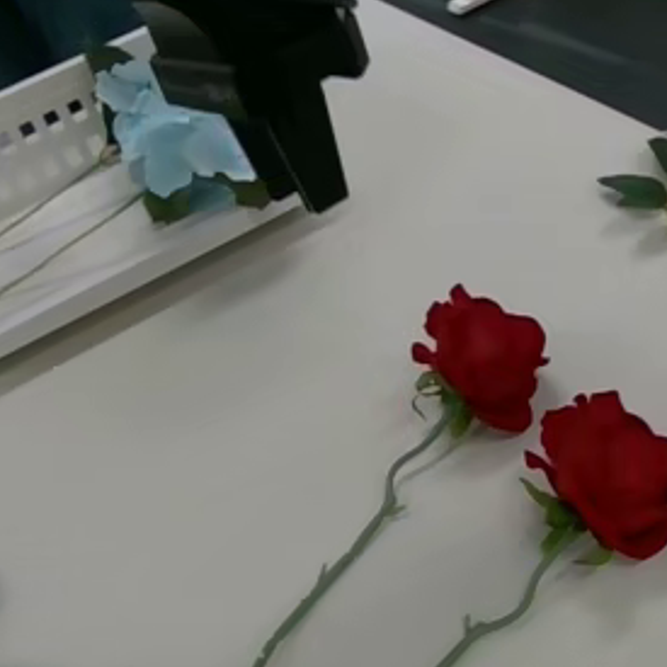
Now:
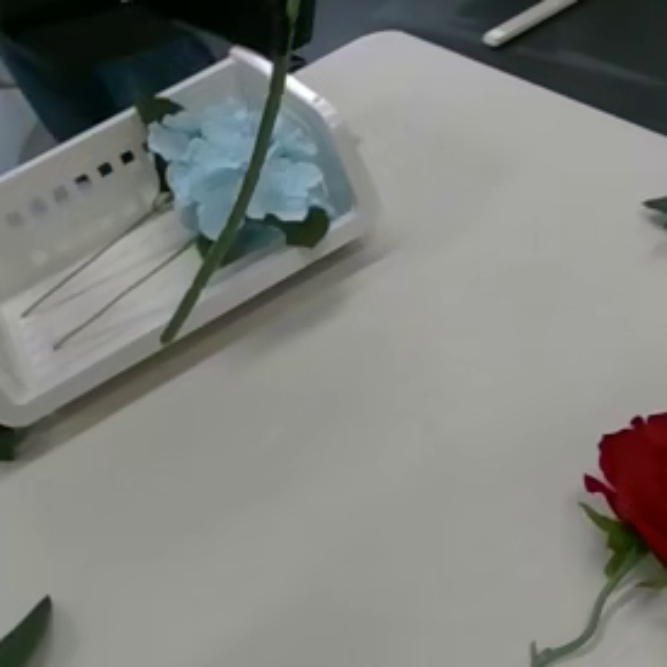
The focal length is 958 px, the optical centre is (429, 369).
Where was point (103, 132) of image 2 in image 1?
[49, 78]
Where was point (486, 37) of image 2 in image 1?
[450, 5]
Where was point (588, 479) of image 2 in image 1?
[529, 454]
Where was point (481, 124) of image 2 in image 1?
[440, 92]
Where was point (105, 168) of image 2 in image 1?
[51, 116]
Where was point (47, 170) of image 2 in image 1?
out of view
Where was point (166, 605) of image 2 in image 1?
[97, 566]
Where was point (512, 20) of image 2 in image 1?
out of view
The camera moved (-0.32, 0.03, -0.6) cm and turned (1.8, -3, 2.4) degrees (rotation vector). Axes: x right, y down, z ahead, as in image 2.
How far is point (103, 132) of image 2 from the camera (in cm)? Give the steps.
Match in image 1: (49, 78)
Lens distortion: small
Corrected for the turn = (49, 78) rotated by (-1.8, 3, -2.4) degrees = (98, 130)
Parallax in x = 98 - 103 = -5 px, too small to triangulate
Estimated depth: about 94.4 cm
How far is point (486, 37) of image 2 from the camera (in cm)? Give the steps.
Match in image 1: (450, 5)
Lens distortion: small
Corrected for the turn = (450, 5) rotated by (-1.8, 3, -2.4) degrees = (485, 37)
Parallax in x = 485 - 486 = -1 px, too small to triangulate
Estimated depth: about 283.9 cm
